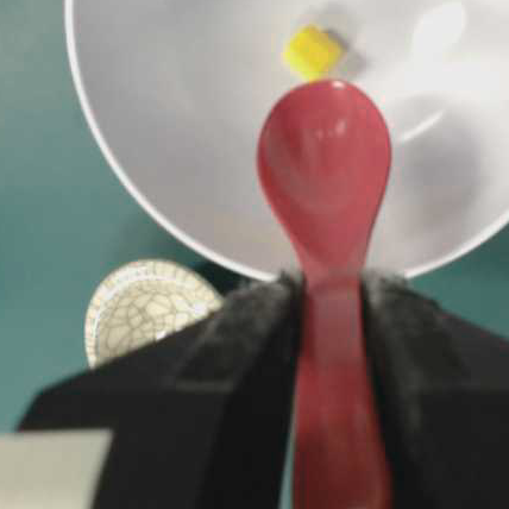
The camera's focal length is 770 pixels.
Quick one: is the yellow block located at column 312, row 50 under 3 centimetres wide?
yes
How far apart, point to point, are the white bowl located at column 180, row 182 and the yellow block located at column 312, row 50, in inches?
2
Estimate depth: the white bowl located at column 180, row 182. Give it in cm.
23
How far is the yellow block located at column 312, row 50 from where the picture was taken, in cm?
23
